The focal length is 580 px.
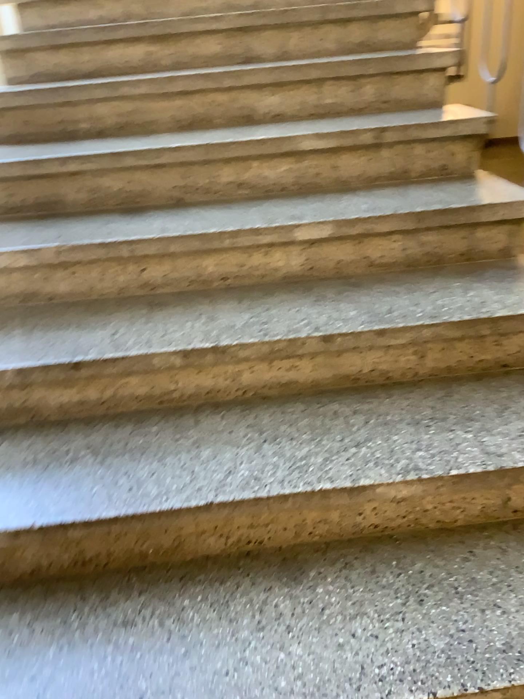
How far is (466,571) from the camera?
42.6 inches

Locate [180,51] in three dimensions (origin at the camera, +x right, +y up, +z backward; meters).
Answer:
(-0.29, 1.06, -2.12)

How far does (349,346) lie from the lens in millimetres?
1322

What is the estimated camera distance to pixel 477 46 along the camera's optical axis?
167 centimetres

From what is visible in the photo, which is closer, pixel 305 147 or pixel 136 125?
pixel 305 147

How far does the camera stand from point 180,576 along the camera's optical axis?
112cm

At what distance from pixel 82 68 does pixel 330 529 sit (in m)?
1.83

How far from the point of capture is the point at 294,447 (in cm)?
118

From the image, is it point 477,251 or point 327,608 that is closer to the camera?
point 327,608

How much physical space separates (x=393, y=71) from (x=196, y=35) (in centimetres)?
75

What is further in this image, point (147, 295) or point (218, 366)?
point (147, 295)

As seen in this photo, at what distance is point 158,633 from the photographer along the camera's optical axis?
39.8 inches

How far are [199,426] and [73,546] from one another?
345 mm

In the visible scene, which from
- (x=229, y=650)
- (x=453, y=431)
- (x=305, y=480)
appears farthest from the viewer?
(x=453, y=431)

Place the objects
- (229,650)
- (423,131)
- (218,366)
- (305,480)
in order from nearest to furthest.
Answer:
1. (229,650)
2. (305,480)
3. (218,366)
4. (423,131)

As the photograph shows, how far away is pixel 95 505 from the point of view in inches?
42.6

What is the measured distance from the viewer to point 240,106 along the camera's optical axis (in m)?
1.93

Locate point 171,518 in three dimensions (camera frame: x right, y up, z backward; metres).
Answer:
(-0.17, -0.34, -1.12)

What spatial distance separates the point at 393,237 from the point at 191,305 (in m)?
0.56

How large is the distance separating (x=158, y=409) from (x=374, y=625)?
65cm

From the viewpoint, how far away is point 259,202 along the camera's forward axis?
170 cm

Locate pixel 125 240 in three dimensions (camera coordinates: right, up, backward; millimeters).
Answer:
(-343, 257, -1472)

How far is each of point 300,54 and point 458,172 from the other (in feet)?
2.57
